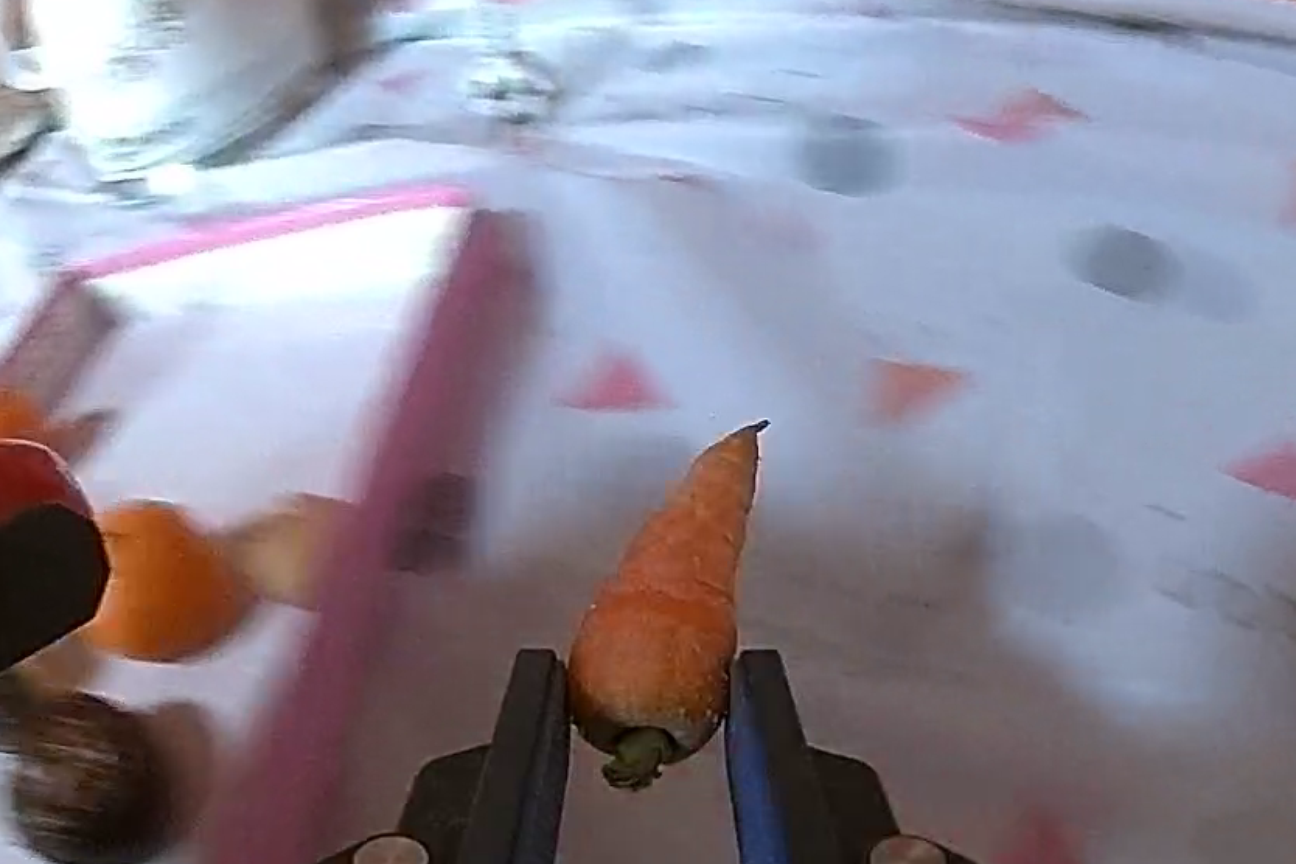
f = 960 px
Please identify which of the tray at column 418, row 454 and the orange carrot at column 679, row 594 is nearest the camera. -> The orange carrot is closer to the camera.
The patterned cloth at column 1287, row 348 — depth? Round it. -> I'd say 23 centimetres.
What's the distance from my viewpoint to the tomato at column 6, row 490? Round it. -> I'd estimate 12 centimetres.
